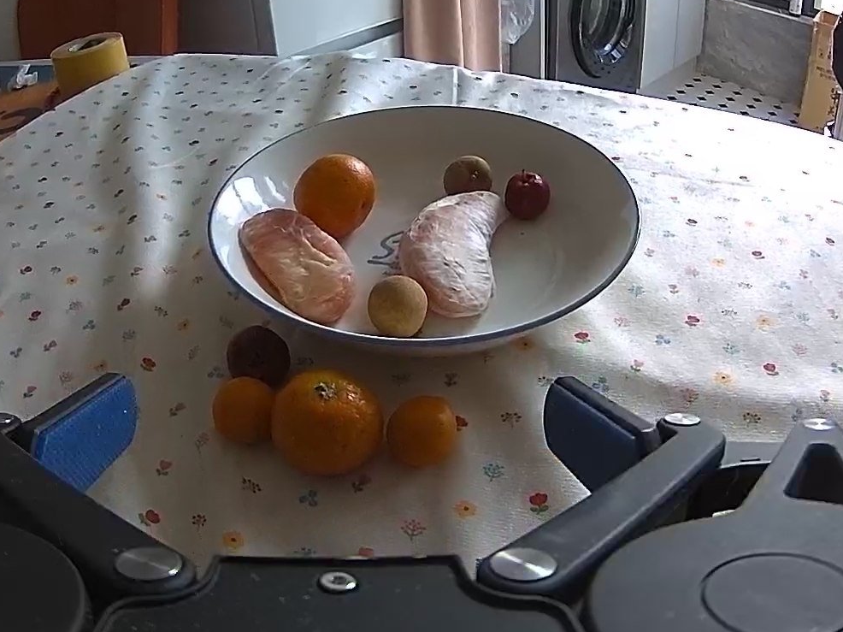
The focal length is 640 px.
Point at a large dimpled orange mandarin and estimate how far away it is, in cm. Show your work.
Pixel: (334, 192)
Opposite edges: (307, 168), (368, 215)
Apparent size = sqrt((368 - 307)^2 + (215 - 168)^2) = 77 px
Physical size: about 3.9 cm
Distance = focal length * physical size / apparent size = 640 * 3.9 / 77 = 32.4 cm
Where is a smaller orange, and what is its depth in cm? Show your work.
Pixel: (420, 432)
Opposite edges: (386, 431), (456, 431)
Apparent size = 456 - 386 = 70 px
Physical size: about 2.5 cm
Distance = focal length * physical size / apparent size = 640 * 2.5 / 70 = 22.9 cm
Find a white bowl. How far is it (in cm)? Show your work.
Pixel: (553, 262)
Opposite edges: (209, 230), (638, 230)
Apparent size = 638 - 209 = 429 px
Physical size: about 19.8 cm
Distance = focal length * physical size / apparent size = 640 * 19.8 / 429 = 29.5 cm
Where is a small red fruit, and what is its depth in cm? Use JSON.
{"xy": [529, 192], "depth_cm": 32.4}
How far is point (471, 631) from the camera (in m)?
0.05
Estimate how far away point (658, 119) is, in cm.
44.2
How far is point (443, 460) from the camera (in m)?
0.22
